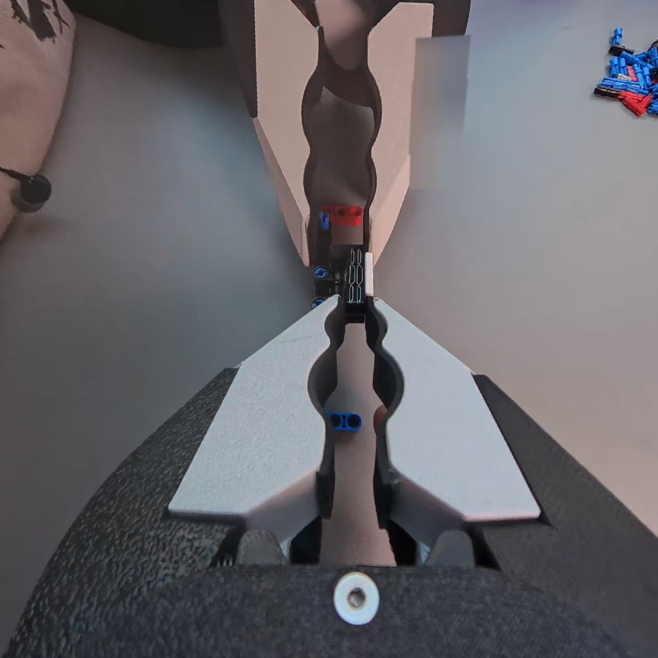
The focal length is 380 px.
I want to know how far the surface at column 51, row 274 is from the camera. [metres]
Somewhere near 0.203 m.
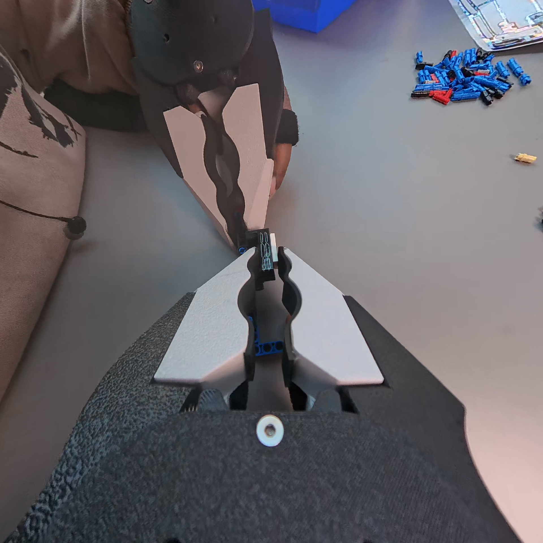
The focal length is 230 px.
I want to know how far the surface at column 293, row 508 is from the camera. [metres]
Somewhere near 0.040 m.
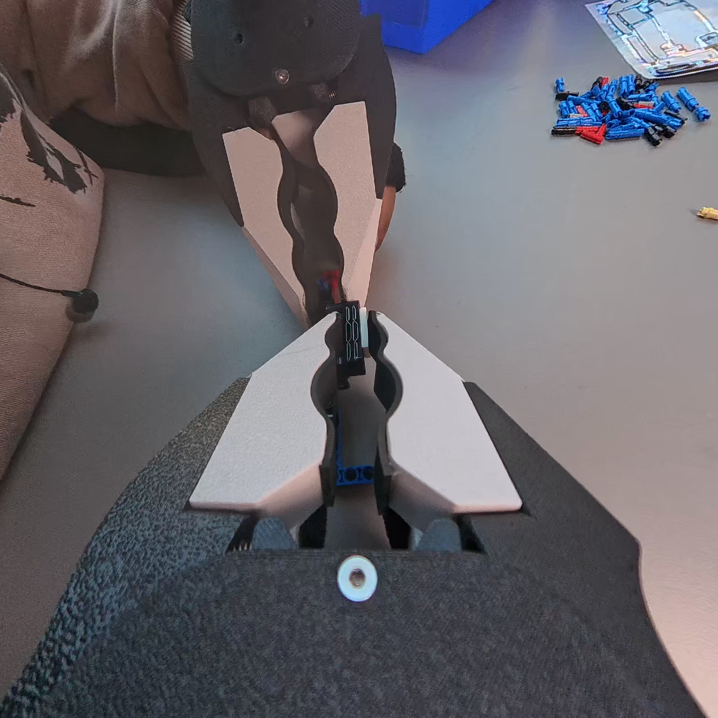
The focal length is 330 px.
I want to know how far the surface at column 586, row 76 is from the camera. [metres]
Somewhere near 0.275 m.
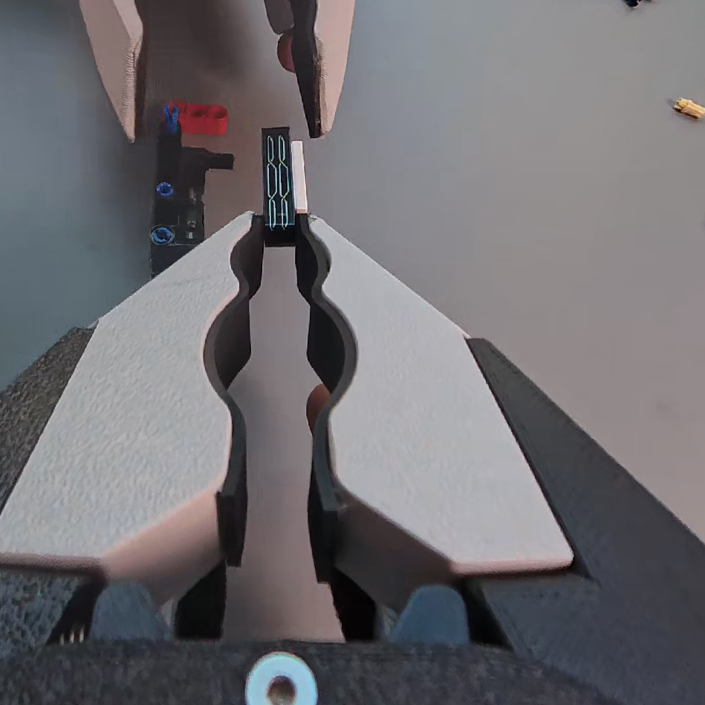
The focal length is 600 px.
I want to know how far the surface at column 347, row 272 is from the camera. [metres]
Somewhere near 0.110 m.
